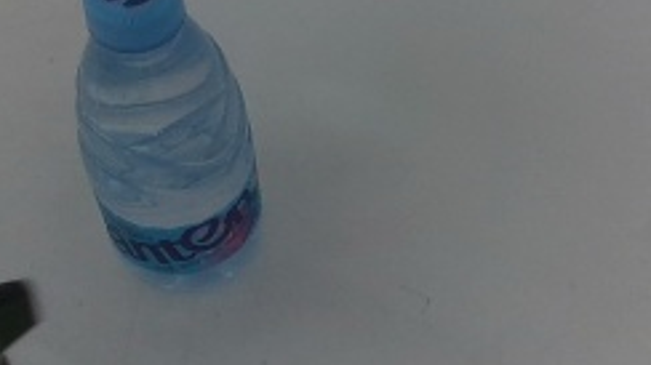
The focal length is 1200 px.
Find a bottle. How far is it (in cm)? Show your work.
Location: (166, 139)
Edge pixels: (78, 132), (242, 95)
Size in the image = sqrt((242 - 78)**2 + (132 - 95)**2) = 168 px
True size ~ 6.1 cm
Depth = focal length * true size / size in the image = 1200 * 6.1 / 168 = 43.6 cm
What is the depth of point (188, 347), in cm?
49.7
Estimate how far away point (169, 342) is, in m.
0.498
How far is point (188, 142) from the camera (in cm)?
43.7
